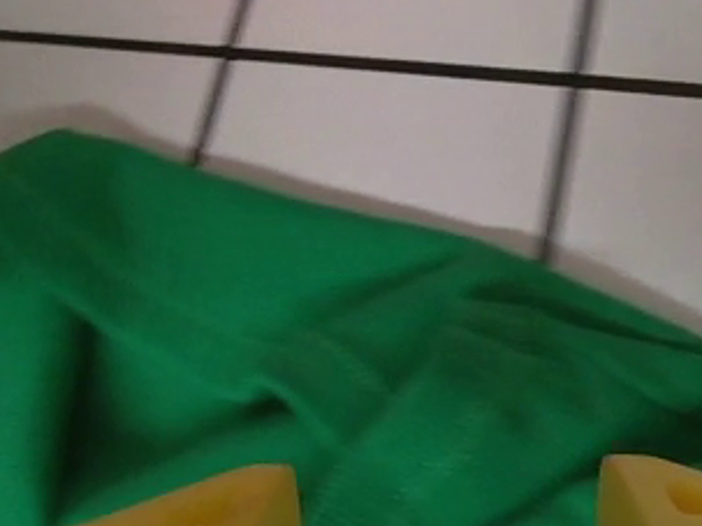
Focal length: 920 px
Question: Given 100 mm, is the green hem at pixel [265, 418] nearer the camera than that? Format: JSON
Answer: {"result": false}

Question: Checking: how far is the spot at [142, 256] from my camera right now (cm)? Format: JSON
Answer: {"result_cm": 24.0}

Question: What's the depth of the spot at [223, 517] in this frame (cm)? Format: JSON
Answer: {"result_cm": 8.1}

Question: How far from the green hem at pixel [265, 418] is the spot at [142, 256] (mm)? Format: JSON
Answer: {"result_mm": 56}

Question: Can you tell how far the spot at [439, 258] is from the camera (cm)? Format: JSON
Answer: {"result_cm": 21.4}

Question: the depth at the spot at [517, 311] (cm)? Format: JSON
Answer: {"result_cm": 19.7}

